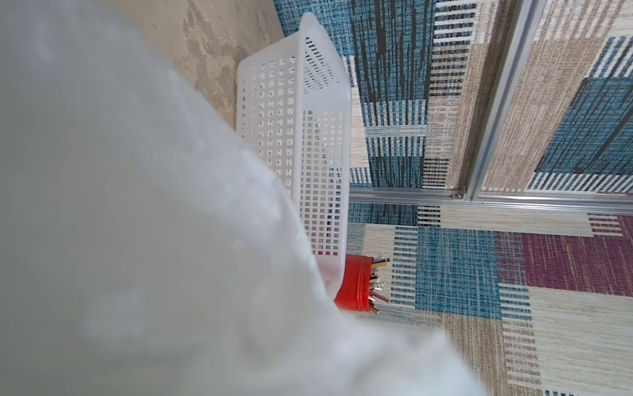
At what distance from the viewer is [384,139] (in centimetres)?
76.4

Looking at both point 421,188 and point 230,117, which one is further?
point 421,188

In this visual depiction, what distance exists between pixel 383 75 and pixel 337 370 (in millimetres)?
594

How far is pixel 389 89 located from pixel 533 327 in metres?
0.589

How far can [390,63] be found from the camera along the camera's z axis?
1.959ft

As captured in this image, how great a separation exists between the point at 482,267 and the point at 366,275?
1.252 feet

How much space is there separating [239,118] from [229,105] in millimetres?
19

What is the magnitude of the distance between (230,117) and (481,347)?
2.279 feet

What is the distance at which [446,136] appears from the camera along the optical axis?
0.713 meters

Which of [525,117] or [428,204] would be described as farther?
[428,204]

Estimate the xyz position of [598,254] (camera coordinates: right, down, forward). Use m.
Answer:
(0.673, 0.125, 0.712)

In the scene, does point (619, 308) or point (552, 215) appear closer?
point (619, 308)

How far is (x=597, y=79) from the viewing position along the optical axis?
1.710 feet

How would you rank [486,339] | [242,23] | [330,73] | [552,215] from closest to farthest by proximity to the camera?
[242,23]
[330,73]
[486,339]
[552,215]

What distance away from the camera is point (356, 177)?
912mm

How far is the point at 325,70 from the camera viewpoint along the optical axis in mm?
484

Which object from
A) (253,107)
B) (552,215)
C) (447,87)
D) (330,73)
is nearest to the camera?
(253,107)

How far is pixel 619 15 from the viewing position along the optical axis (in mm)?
440

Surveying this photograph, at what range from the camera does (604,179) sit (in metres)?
0.701

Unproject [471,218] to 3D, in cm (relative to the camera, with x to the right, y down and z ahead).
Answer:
(42.7, 5.2, 83.7)

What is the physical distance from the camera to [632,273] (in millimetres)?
673

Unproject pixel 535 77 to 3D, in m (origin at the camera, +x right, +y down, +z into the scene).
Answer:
(0.393, -0.203, 0.546)

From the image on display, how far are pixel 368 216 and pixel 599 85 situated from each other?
57.6 centimetres
